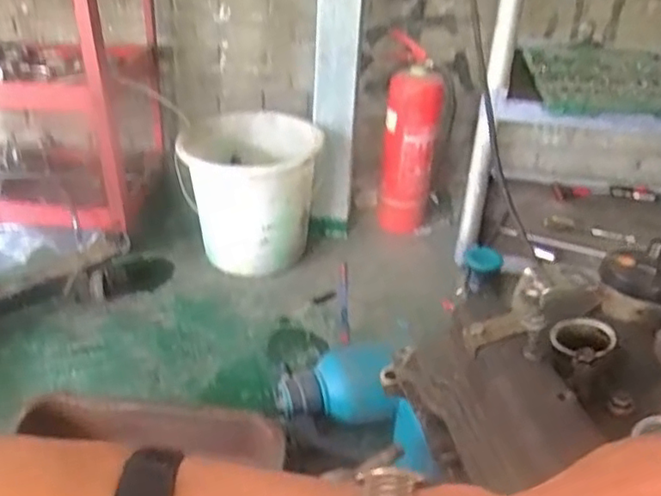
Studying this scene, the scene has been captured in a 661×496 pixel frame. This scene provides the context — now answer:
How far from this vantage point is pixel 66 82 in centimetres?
126.3

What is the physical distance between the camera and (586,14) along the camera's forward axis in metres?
1.51

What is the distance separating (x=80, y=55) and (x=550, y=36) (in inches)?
43.51

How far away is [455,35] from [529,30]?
0.17 m

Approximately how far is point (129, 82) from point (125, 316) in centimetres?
53.8

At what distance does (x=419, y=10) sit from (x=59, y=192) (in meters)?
0.94

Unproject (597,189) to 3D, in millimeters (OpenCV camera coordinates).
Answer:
(616, -135, 1546)

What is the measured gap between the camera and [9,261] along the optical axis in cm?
145.6

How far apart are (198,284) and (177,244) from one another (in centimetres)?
14.5

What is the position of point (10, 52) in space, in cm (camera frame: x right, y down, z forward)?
(-75.4, -46.3, 140.8)

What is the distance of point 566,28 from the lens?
5.027 ft

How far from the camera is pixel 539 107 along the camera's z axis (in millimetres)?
1166

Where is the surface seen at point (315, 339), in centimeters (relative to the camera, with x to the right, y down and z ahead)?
(-3.3, 19.1, 130.9)

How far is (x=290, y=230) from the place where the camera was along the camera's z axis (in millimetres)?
1378

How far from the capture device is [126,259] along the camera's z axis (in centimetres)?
147.5

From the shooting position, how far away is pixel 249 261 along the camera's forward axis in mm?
1434

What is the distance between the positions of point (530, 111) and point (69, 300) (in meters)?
1.00

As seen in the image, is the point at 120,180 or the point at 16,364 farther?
the point at 120,180

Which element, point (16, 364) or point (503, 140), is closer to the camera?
point (16, 364)

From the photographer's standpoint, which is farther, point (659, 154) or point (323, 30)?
point (659, 154)

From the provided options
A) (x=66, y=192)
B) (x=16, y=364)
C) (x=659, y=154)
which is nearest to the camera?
(x=16, y=364)

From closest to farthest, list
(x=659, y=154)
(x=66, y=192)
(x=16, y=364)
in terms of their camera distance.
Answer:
1. (x=16, y=364)
2. (x=66, y=192)
3. (x=659, y=154)

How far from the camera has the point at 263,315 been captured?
1376mm
